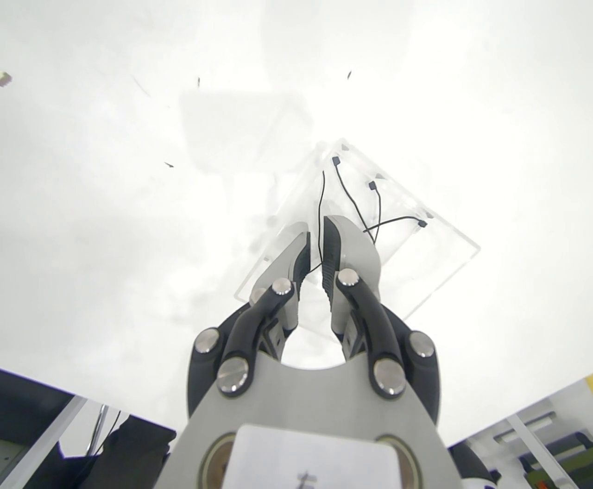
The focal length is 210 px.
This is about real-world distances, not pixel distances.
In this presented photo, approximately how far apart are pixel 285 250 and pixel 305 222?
3.7cm

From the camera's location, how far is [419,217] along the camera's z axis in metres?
0.144

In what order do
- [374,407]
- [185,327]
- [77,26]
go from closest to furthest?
[374,407] → [77,26] → [185,327]

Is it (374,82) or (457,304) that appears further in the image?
(457,304)

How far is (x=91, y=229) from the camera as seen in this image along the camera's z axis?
13.2 cm

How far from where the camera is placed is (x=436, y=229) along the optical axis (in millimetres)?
148

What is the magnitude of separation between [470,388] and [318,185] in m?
0.284

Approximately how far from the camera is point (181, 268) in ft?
0.485

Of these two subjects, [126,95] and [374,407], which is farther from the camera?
[126,95]

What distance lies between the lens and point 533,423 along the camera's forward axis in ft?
5.193

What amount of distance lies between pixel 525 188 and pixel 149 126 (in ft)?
0.773

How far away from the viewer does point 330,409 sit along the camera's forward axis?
0.052m

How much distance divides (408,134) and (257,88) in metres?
0.089

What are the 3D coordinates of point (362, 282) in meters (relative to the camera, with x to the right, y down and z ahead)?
(0.020, 0.022, 0.086)

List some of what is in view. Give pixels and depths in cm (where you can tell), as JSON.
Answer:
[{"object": "zip ties", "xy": [372, 185]}, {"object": "tray", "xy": [444, 260], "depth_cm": 15.9}]

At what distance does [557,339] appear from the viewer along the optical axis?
0.674ft

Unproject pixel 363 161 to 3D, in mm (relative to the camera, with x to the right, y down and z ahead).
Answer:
(30, -41, 127)

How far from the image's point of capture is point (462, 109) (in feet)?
0.389
